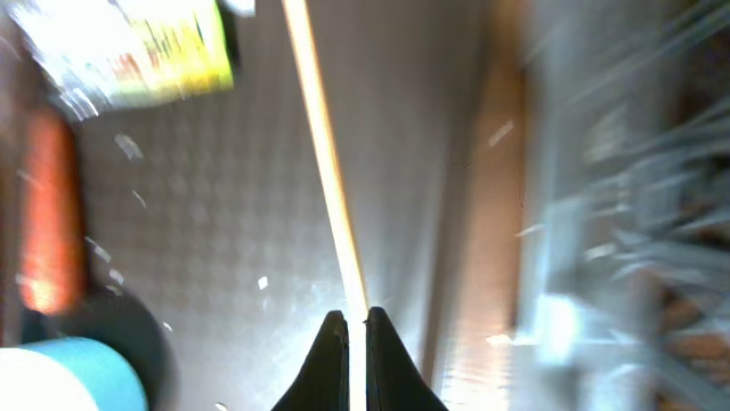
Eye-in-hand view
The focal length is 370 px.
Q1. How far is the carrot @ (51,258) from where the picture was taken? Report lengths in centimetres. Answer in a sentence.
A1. Measured from the camera, the carrot @ (51,258) is 24.2 centimeters away.

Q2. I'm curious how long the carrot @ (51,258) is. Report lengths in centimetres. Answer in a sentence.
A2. The maximum extent of the carrot @ (51,258) is roughly 14.0 centimeters.

